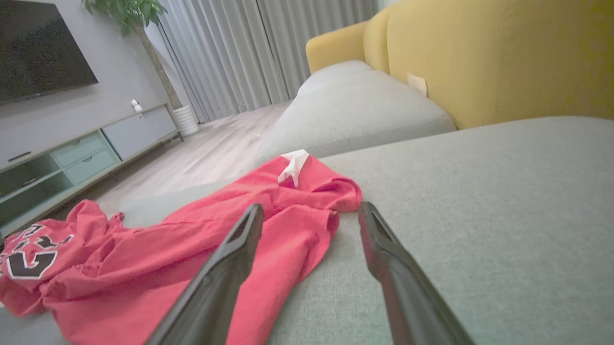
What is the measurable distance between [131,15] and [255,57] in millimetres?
1510

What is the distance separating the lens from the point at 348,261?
0.20 m

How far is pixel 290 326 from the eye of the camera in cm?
17.3

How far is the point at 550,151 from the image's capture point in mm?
270

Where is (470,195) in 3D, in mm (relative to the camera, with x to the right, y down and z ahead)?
(163, 4, 234)

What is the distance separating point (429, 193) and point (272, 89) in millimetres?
3781

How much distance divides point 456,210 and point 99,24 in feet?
12.31

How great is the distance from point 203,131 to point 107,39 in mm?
1392

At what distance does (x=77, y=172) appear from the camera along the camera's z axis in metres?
1.78

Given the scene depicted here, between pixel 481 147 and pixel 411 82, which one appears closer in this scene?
pixel 481 147

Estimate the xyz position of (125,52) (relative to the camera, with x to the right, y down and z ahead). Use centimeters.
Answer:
(-217.6, -166.3, 273.6)

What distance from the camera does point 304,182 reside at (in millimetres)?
307

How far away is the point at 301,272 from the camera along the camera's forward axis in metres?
0.21

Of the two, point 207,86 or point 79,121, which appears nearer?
point 79,121

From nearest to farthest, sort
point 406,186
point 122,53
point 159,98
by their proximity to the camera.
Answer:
1. point 406,186
2. point 122,53
3. point 159,98

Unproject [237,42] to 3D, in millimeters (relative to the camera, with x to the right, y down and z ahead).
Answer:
(-995, -2115, 3316)

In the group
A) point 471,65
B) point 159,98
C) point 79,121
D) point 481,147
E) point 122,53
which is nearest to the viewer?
point 481,147

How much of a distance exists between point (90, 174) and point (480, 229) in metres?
2.54

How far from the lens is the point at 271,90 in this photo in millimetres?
3635

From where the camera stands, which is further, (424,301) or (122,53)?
(122,53)

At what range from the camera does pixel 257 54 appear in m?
3.40

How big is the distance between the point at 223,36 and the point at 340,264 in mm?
4012

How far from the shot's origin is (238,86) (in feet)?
11.93
